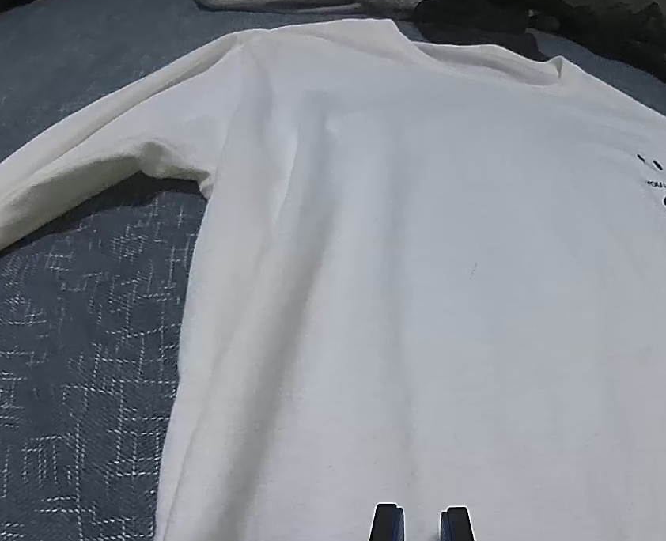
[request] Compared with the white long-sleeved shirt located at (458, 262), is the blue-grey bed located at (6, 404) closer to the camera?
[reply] yes
